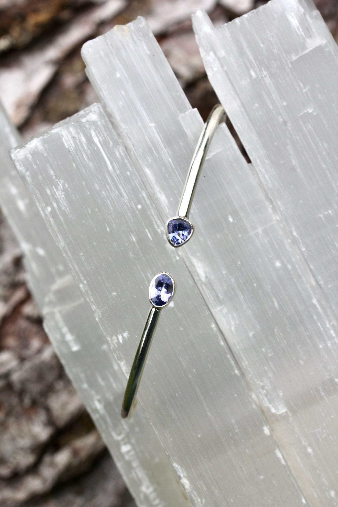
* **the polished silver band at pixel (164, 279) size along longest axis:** 6 centimeters
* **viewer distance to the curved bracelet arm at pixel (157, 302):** 11 centimeters
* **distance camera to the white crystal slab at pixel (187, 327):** 12 centimeters
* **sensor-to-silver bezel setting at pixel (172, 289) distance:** 11 centimeters
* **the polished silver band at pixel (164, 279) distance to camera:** 11 centimeters
